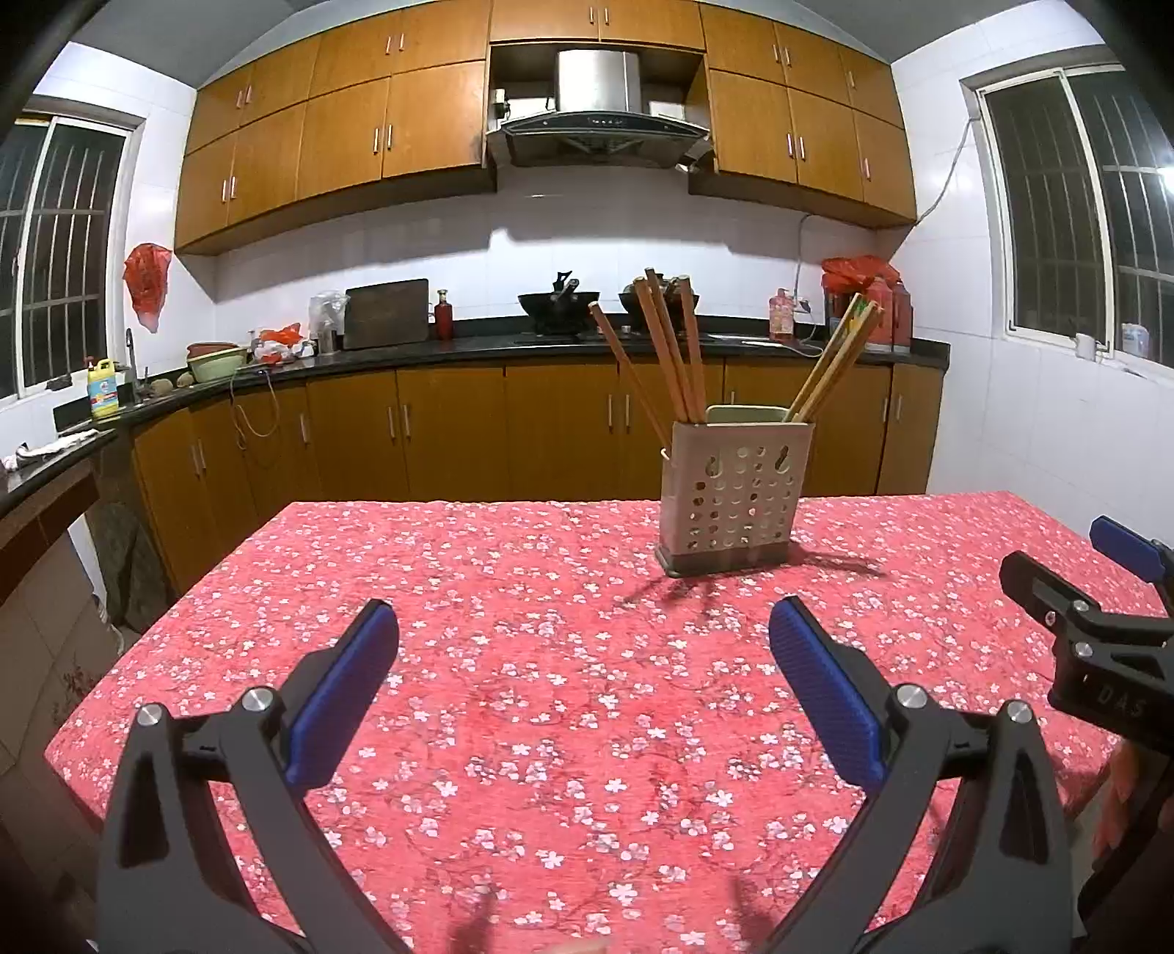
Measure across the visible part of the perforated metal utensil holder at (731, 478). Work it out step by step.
Actual size ~ 15.5 cm
Opposite edges: (729, 569), (739, 406)
Apparent size = sqrt((739 - 729)**2 + (569 - 406)**2) = 163 px
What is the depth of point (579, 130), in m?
1.309
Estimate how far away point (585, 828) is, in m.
0.174
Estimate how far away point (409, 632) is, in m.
0.319
